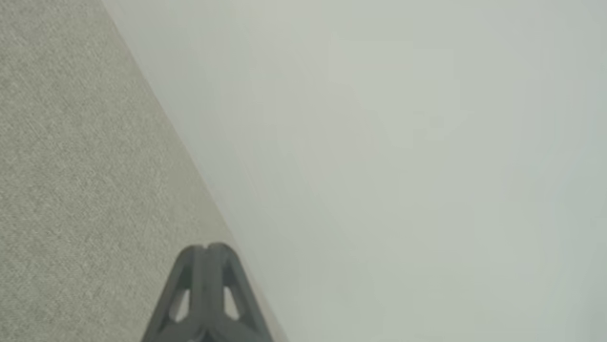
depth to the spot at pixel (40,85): 22.9 cm
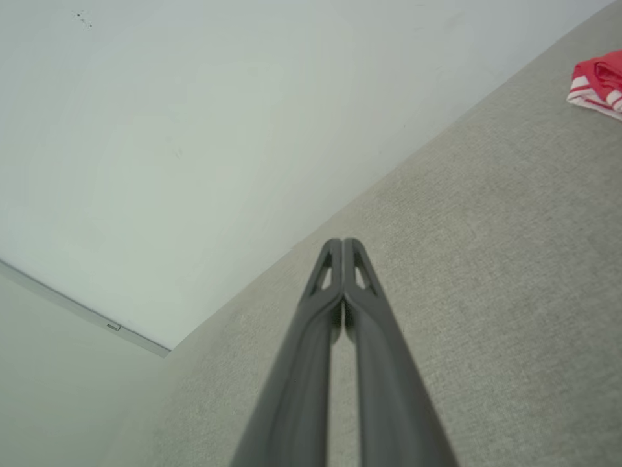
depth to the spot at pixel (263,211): 74.4 cm
